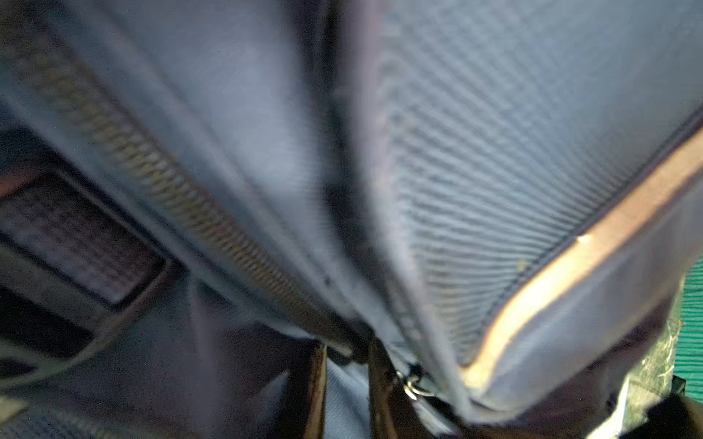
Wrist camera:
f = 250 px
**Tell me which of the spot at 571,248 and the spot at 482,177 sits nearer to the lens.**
The spot at 482,177.

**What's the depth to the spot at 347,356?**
Roughly 0.095 m.

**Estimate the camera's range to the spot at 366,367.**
Roughly 0.097 m.

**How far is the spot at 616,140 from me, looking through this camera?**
Roughly 0.066 m.

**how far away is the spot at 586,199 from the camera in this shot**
Roughly 0.068 m.

